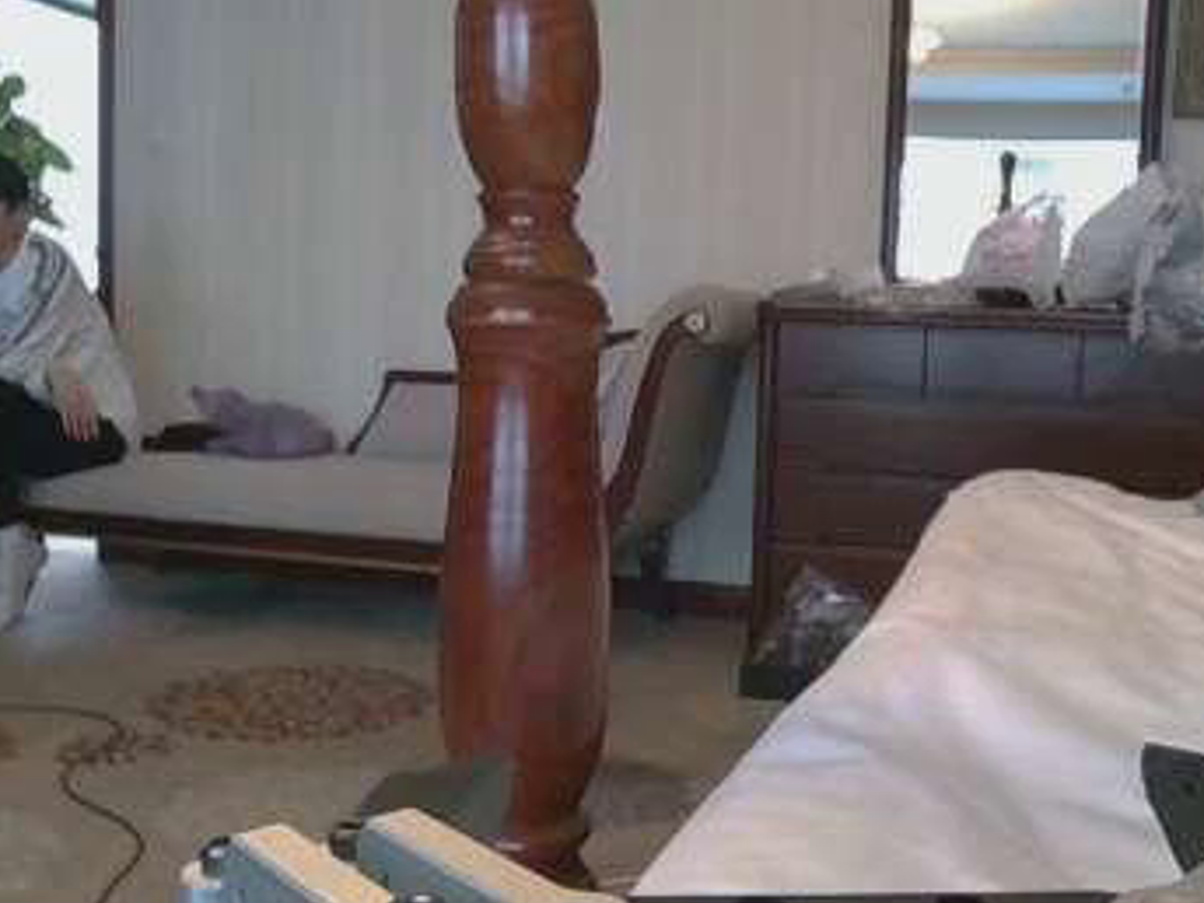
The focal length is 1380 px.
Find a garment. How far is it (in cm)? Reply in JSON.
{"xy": [33, 320], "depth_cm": 336.7}
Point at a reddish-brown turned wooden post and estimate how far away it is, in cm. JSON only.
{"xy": [523, 561], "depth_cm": 76.0}
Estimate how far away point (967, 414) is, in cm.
324.3
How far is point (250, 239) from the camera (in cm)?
411.3
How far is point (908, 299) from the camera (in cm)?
329.3
